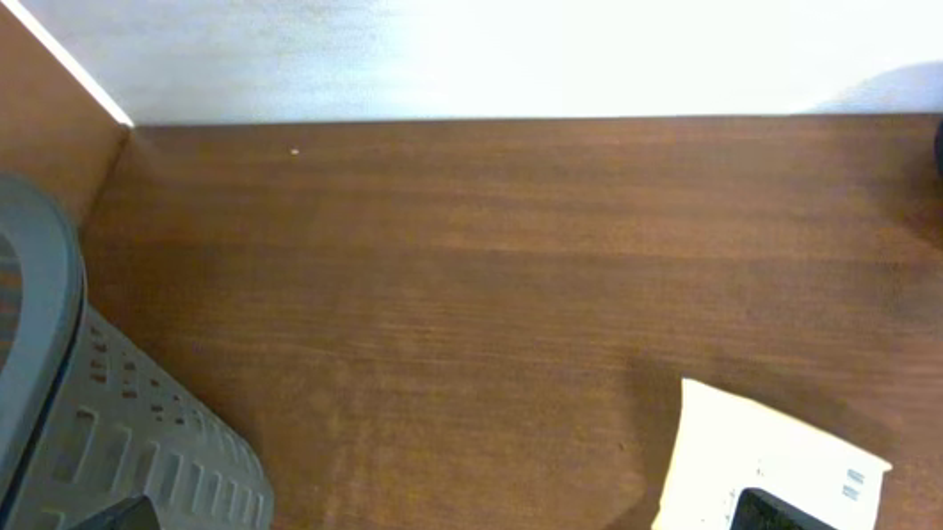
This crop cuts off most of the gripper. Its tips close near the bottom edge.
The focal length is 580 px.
- What is the Euclidean distance from the gripper fingertips to the grey perforated plastic basket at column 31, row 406 (millimeters)? A rough figure will do.
- 148 mm
